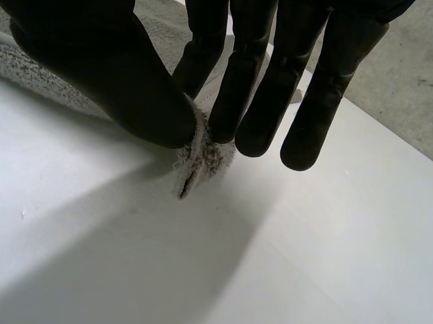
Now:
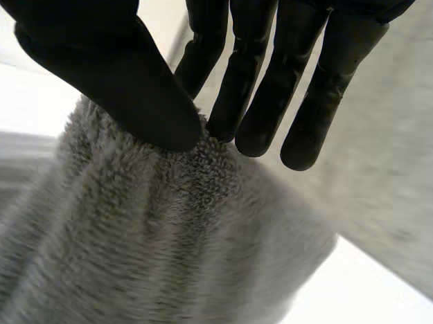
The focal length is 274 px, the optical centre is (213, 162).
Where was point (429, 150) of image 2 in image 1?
out of view
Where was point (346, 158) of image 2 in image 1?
out of view
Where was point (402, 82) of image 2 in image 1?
out of view
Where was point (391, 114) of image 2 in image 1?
out of view
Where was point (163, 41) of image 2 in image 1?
out of view
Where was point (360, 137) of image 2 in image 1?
out of view
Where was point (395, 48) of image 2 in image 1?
out of view
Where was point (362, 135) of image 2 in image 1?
out of view
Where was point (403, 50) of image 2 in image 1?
out of view
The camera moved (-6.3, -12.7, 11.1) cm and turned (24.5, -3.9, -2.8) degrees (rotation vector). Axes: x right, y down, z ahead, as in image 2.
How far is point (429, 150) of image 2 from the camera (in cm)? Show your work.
Same point in image 1: out of view, so can't triangulate
Depth by eye ≈ 50.1 cm
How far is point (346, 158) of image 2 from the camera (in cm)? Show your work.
Same point in image 1: out of view, so can't triangulate
Depth by eye ≈ 58.2 cm
